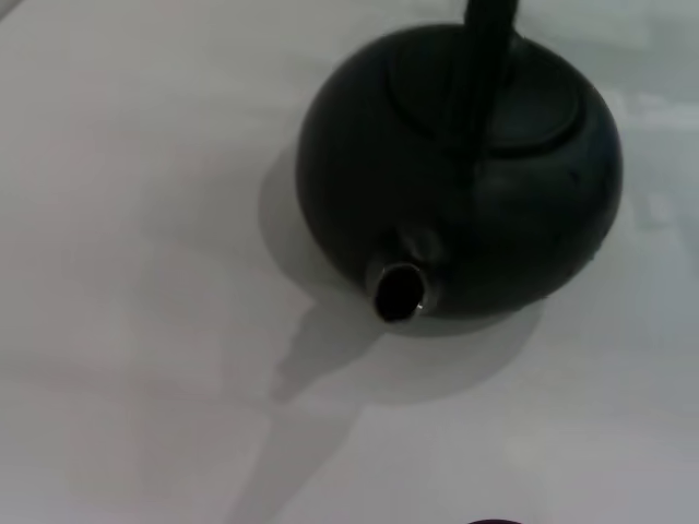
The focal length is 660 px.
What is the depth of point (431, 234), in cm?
23.4
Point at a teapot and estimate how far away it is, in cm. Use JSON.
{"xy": [460, 164], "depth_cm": 23.7}
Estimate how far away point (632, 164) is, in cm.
36.9
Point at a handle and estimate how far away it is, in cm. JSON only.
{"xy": [470, 109], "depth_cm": 23.1}
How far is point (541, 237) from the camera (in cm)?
24.3
